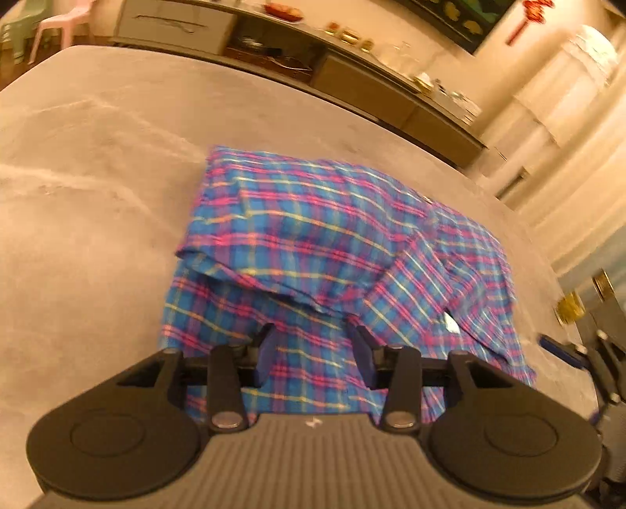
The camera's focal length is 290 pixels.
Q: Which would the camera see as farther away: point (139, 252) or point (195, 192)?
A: Point (195, 192)
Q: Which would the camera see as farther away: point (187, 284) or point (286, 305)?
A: Point (286, 305)
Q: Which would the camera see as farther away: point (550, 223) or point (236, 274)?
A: Point (550, 223)
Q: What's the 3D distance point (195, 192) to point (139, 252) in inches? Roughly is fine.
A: 3 inches
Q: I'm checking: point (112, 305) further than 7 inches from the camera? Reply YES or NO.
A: NO
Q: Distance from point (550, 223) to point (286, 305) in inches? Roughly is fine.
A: 85 inches
